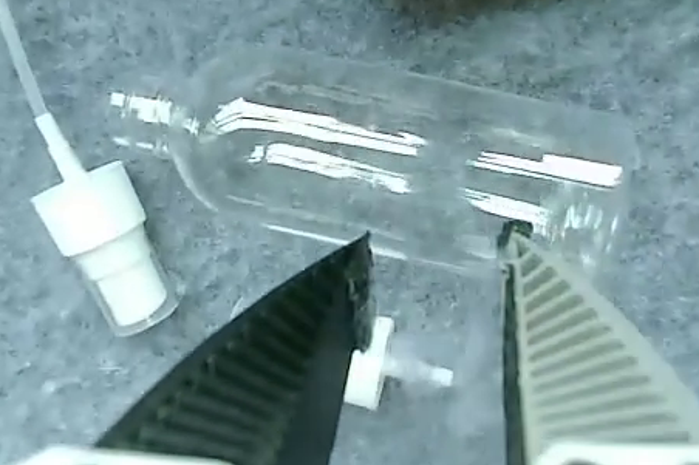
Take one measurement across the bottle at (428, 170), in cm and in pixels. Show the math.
Real span ≈ 13.3 cm
Edge pixels: (110, 103), (623, 211)
Span in pixels = √((623 − 110)² + (211 − 103)²) = 524 px
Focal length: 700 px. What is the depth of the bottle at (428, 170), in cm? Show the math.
Depth = focal length × real span ÷ span in pixels = 700 × 13.3 ÷ 524 = 17.8 cm
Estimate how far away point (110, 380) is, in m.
0.20
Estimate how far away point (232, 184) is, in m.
0.18
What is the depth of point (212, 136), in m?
0.18
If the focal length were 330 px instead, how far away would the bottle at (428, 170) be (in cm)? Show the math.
Depth = focal length × real span ÷ span in pixels = 330 × 13.3 ÷ 524 = 8.4 cm
